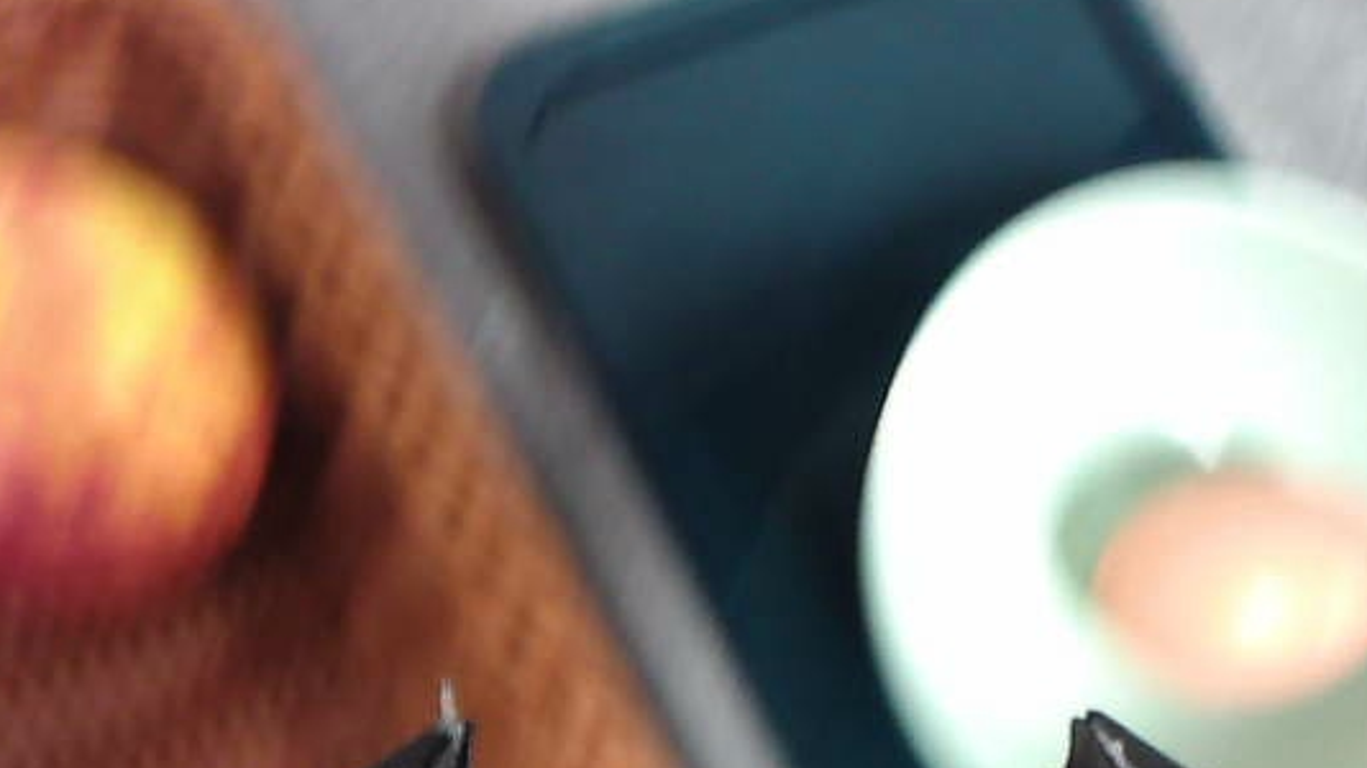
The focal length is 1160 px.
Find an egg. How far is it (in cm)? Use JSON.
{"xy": [1247, 587], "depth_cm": 25.1}
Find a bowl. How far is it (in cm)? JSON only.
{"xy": [1173, 318], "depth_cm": 25.0}
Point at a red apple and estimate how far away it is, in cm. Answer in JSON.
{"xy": [103, 369], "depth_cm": 16.1}
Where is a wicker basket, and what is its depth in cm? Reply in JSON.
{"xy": [116, 761], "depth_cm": 20.9}
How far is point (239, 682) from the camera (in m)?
0.216
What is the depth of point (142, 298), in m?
0.164
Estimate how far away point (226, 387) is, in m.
0.178
